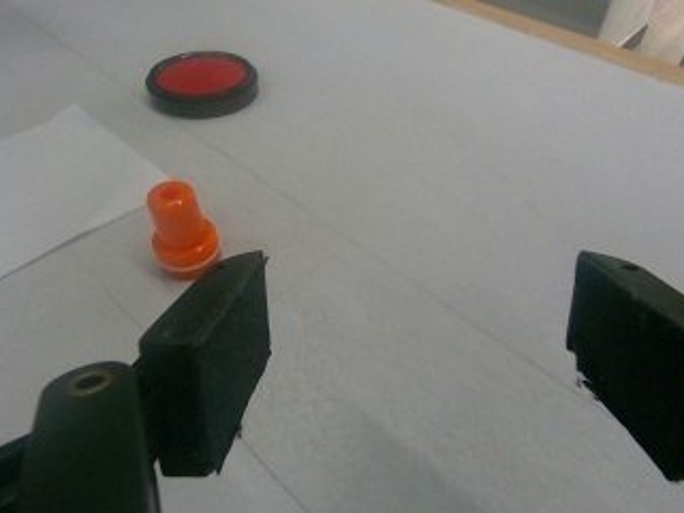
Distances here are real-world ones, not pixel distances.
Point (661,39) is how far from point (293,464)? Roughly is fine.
approximately 2.52 meters

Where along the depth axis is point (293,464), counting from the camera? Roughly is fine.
approximately 0.15 meters

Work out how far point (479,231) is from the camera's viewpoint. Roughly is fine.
approximately 0.22 meters

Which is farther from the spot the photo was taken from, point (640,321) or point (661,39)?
point (661,39)

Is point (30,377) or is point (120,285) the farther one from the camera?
point (120,285)

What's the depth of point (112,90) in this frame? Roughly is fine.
approximately 0.32 meters

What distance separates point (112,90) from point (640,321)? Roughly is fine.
approximately 0.34 meters

